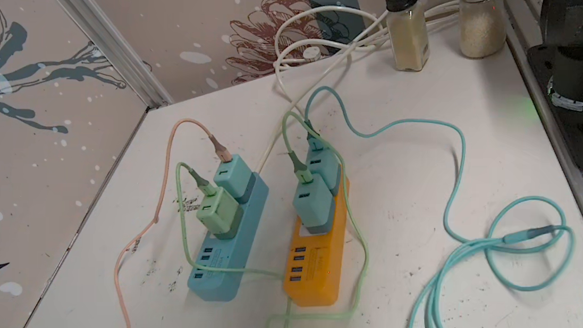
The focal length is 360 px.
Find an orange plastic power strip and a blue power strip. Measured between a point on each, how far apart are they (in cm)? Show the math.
Orange plastic power strip: at (311, 267), depth ≈ 36.3 cm
Blue power strip: at (216, 285), depth ≈ 39.5 cm
Difference across the image ≈ 11.0 cm
Depth difference = 39.5 - 36.3 = 3.2 cm
Distance = sqrt(difference across the image^2 + depth difference^2) = sqrt(11.0^2 + 3.2^2) = 11.5 cm
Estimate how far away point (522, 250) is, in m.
0.333
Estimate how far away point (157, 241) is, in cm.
51.9
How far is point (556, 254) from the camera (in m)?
0.321
